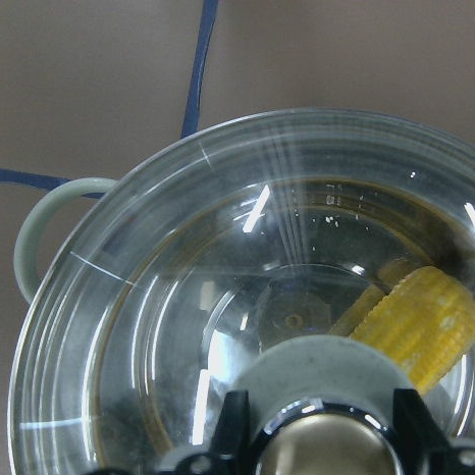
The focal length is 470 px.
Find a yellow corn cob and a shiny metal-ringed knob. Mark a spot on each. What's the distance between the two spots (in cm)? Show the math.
Yellow corn cob: pixel (422, 321), depth: about 24.0 cm
Shiny metal-ringed knob: pixel (324, 465), depth: about 13.0 cm
Offset in the image plane: about 6.3 cm
Depth offset = 24.0 - 13.0 = 11.0 cm
Straight-line distance = sqrt(offset in the image plane^2 + depth offset^2) = sqrt(6.3^2 + 11.0^2) = 12.7 cm
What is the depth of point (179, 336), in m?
0.247
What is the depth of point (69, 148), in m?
0.328
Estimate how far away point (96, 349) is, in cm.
20.7
